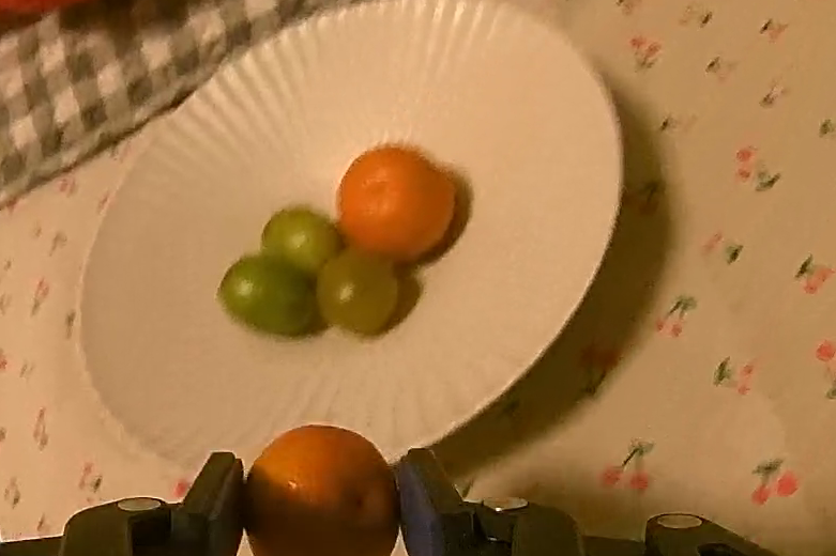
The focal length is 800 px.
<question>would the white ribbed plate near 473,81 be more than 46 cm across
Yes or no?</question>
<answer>No.</answer>
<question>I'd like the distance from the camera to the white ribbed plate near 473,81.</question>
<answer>29.6 cm.</answer>
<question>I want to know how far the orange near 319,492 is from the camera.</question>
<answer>12.9 cm.</answer>
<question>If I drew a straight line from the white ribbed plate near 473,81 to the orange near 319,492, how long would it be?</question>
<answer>20.8 cm.</answer>
